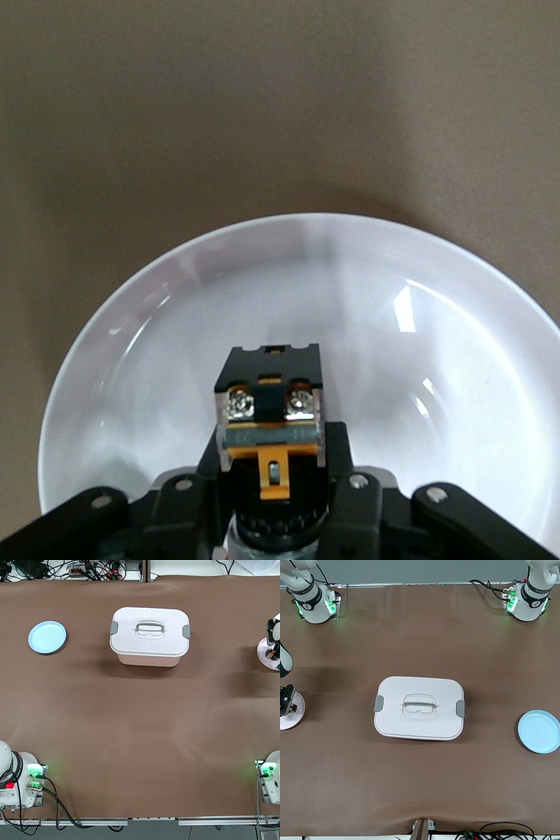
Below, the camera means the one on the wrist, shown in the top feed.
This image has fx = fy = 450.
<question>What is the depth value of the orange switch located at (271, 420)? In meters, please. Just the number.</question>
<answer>0.115</answer>
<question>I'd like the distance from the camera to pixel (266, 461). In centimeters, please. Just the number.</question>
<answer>11.3</answer>
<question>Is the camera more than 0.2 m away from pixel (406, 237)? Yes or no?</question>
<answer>no</answer>
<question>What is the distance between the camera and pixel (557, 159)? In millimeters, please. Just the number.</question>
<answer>137</answer>
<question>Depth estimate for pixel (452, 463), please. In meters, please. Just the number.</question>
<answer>0.151</answer>
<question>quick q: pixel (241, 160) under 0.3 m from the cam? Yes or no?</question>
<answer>yes</answer>
